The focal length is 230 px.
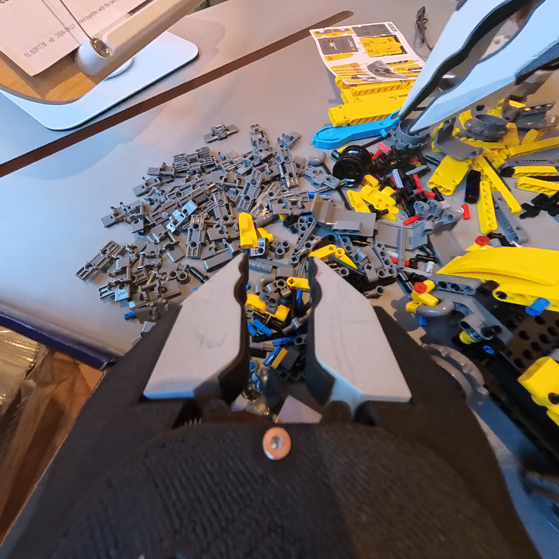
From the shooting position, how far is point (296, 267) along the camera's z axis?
0.195 meters

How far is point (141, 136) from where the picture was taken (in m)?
0.263

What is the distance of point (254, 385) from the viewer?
0.512ft

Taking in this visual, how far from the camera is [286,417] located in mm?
152

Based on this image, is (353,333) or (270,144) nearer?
(353,333)

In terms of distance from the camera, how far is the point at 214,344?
7.7cm

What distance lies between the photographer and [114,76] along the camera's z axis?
0.302 metres

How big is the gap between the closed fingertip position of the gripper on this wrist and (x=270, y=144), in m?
0.168

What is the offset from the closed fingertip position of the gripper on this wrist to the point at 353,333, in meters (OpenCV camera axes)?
(0.026, 0.034, -0.071)

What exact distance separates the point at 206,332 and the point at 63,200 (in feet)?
0.827

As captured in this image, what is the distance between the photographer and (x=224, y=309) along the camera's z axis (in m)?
0.091

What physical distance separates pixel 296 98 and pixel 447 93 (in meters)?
0.175

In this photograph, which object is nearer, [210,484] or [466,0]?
[210,484]

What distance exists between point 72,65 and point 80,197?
0.343 feet

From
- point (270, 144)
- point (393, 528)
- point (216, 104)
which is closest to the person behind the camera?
point (393, 528)

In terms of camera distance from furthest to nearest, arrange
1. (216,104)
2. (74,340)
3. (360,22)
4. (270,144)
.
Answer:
1. (360,22)
2. (216,104)
3. (270,144)
4. (74,340)

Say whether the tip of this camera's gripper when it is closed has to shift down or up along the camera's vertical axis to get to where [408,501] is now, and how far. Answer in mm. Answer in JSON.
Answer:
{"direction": "down", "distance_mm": 55}

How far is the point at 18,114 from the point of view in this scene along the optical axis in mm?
279

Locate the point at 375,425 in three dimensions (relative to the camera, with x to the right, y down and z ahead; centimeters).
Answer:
(2.4, 3.6, 5.7)

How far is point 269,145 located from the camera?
253mm

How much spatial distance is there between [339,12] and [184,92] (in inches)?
11.74

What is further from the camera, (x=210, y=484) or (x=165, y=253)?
(x=165, y=253)

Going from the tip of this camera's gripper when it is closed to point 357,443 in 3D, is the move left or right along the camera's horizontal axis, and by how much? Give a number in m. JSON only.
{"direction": "right", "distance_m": 0.017}

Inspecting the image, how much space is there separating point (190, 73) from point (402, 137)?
285mm

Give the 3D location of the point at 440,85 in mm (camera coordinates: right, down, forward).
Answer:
(147, -178, 214)

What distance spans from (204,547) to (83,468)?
3.2 centimetres

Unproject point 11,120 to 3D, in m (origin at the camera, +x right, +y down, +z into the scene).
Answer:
(-0.314, -0.186, 0.275)
